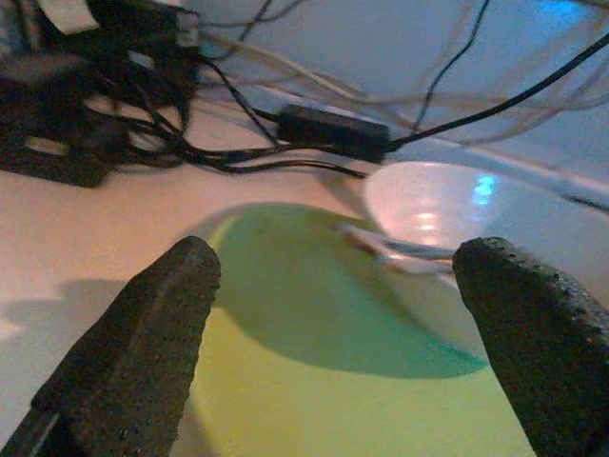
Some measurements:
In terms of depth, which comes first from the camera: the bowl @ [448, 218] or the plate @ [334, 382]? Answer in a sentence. Between the bowl @ [448, 218] and the plate @ [334, 382], the one closer to the camera is the plate.
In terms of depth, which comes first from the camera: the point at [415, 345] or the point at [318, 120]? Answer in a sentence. Between the point at [415, 345] and the point at [318, 120], the one closer to the camera is the point at [415, 345].
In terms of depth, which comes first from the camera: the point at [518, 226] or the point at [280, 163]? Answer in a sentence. Between the point at [518, 226] and the point at [280, 163], the one closer to the camera is the point at [518, 226].
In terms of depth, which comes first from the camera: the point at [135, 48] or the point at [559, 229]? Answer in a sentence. Between the point at [135, 48] and the point at [559, 229], the one closer to the camera is the point at [559, 229].
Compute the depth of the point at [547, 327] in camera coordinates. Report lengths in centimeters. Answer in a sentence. Measured from the camera, the point at [547, 327] is 6.7 cm away.
